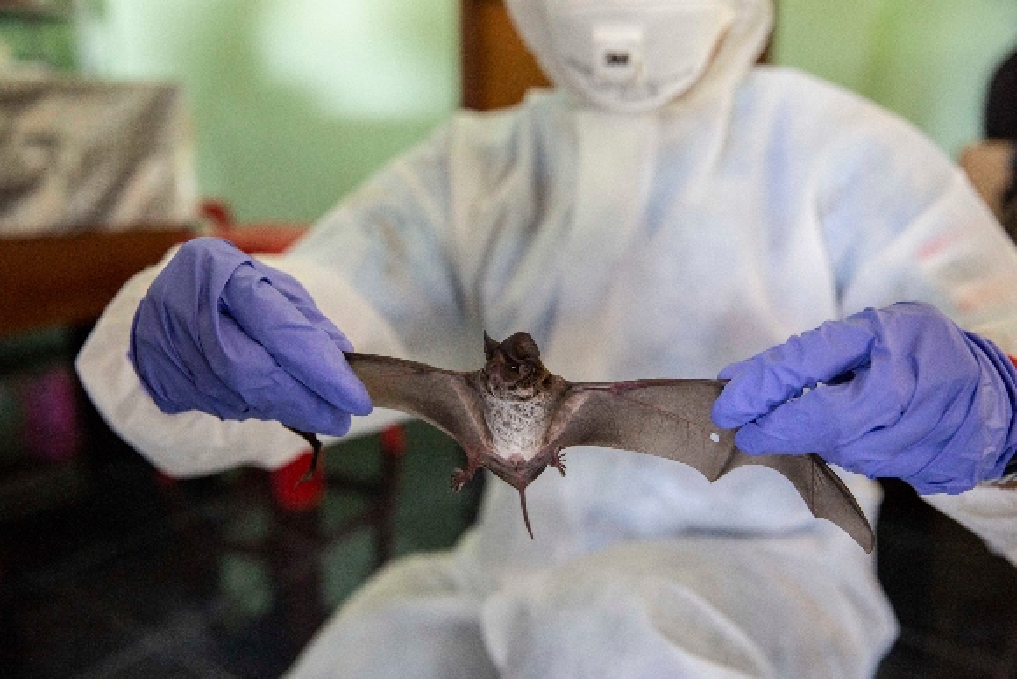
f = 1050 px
is the bat at (568, 416) behind pixel (39, 299) depth-wise
True or false? false
Estimate the distance from the camera to the purple latex glove at (242, 344). 520 mm
Is pixel (912, 76) nearer the camera than pixel (860, 441), or is it the reverse? pixel (860, 441)
Q: distance between pixel (274, 316) and pixel (860, 441)? 282 mm
Would you say pixel (274, 316) lies more than 400 mm from where the camera is? True or false? true
Not the pixel distance, the real one: how far is the purple latex glove at (242, 344) from the bat at (568, 416)? 164 mm
